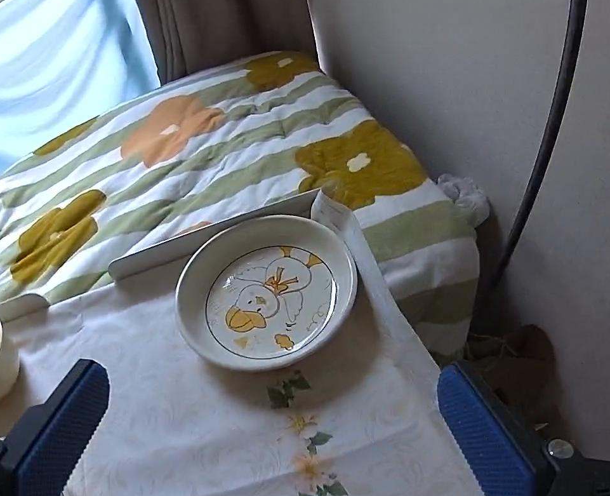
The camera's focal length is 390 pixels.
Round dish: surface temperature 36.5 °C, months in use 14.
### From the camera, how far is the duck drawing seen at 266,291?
approx. 38.6cm

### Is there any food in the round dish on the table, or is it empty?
The dish is empty, with only a printed picture on its inside.

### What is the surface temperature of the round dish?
The round dish's surface temperature is 36.5 °C.

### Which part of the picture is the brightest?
The upper left corner is the brightest, where light comes through a pale blue curtain.

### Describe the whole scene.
A round dish with a cartoon bird on it sits on a table covered by a pale floral cloth. Behind the table is a bed with a green and white striped cover decorated with large flowers. Two blue gripper fingers show at the bottom corners, and a plain wall is on the right.

